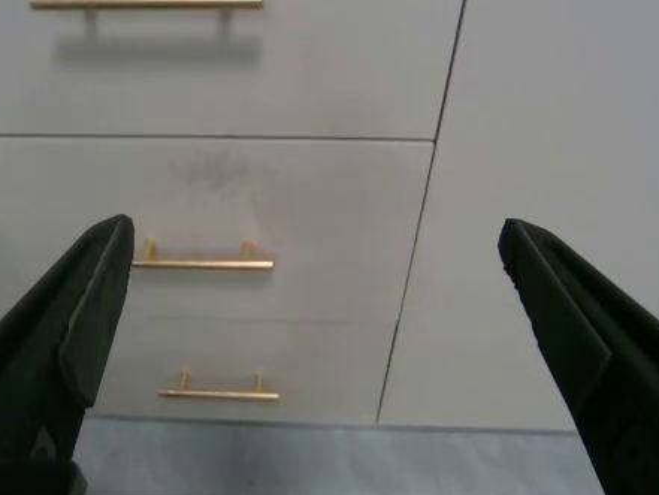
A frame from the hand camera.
- At what distance from the camera does the spot at pixel x=652, y=103 appear, in millimetres? Answer in JSON.
- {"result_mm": 421}
- Has the spot at pixel x=325, y=195 got more than 1000 mm of space between it and the camera? Answer in JSON.
- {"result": false}
- Can you tell me whether the spot at pixel x=302, y=491 or the spot at pixel x=632, y=425 is closer to the camera? Answer in JSON.
- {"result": "spot at pixel x=632, y=425"}
- Is it more than 500 mm from the camera to the spot at pixel x=63, y=51? Answer in JSON.
- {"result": false}
- Give me the depth of the spot at pixel x=532, y=126. In millimetres, please. Answer in JSON.
- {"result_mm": 430}
